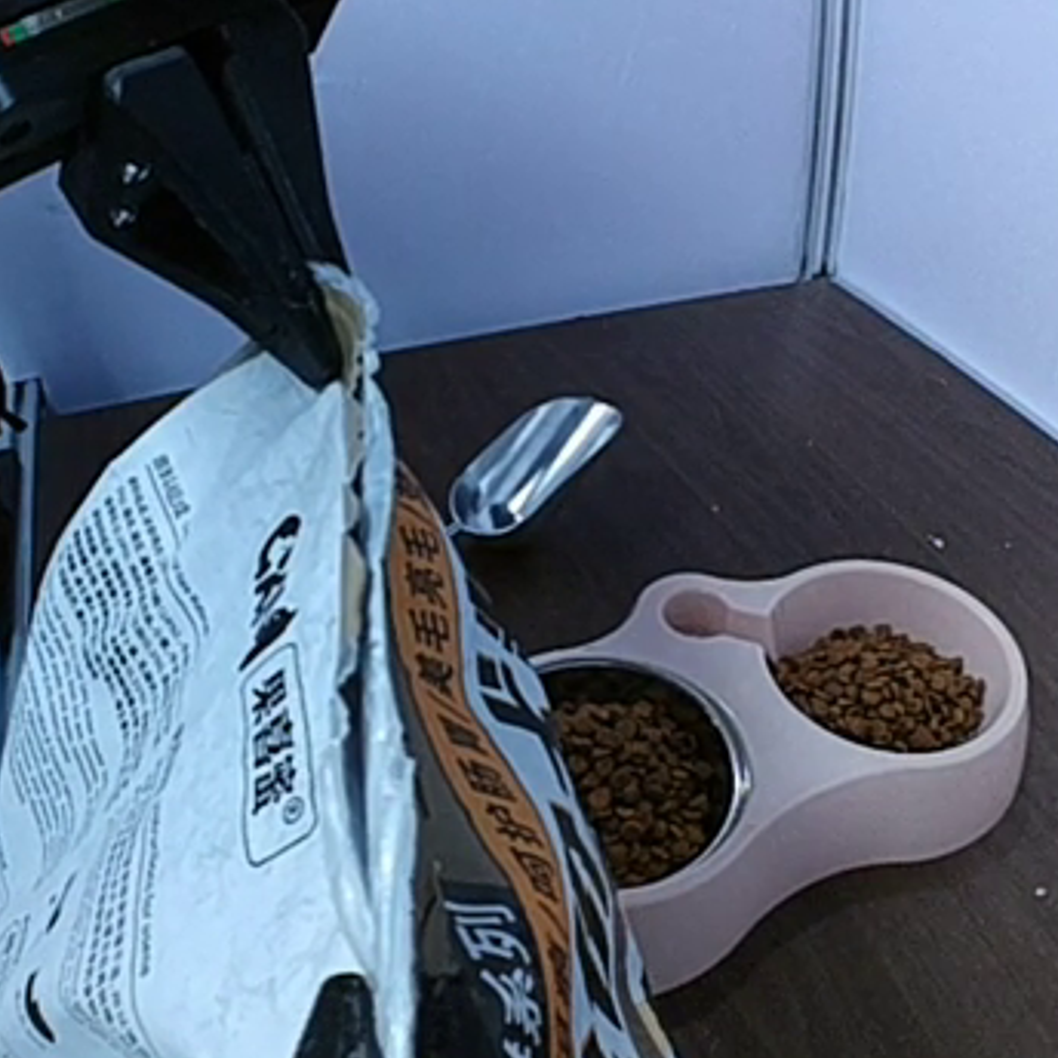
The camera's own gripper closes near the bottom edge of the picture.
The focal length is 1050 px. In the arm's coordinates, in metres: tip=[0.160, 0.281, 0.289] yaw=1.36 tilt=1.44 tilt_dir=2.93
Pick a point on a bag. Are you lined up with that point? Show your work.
Bag: at (299, 948)
Spot straight below the gripper: (398, 1016)
Gap right in the picture ~ -0.014 m
Gap up in the picture ~ 0.026 m
Picture right, in the arm's axes = (cos(yaw), sin(yaw)) = (cos(1.36), sin(1.36)) = (0.209, 0.978)
Picture up, in the arm's axes = (-sin(yaw), cos(yaw)) = (-0.978, 0.209)
Move = gap right * picture right + gap up * picture up = -0.014 * (0.209, 0.978) + 0.026 * (-0.978, 0.209) = (-0.028, -0.008) m
Goal = tip + move = (0.160, 0.281) + (-0.028, -0.008) = (0.132, 0.273) m
Length of the move = sqrt((-0.028)**2 + (-0.008)**2) = 0.029 m
Lined up (within 0.02 m)? 0.029 >= 0.02, so no
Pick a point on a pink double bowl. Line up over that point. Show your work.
Pink double bowl: at (828, 804)
Spot straight below the gripper: (398, 1016)
Gap right in the picture ~ 0.165 m
Gap up in the picture ~ 0.199 m
Picture right, in the arm's axes = (cos(yaw), sin(yaw)) = (cos(1.36), sin(1.36)) = (0.209, 0.978)
Picture up, in the arm's axes = (-sin(yaw), cos(yaw)) = (-0.978, 0.209)
Move = gap right * picture right + gap up * picture up = 0.165 * (0.209, 0.978) + 0.199 * (-0.978, 0.209) = (-0.160, 0.203) m
Goal = tip + move = (0.160, 0.281) + (-0.160, 0.203) = (0.000, 0.484) m
Length of the move = sqrt((-0.160)**2 + 0.203**2) = 0.258 m
Lined up before moving (within 0.02 m)? 0.258 >= 0.02, so no
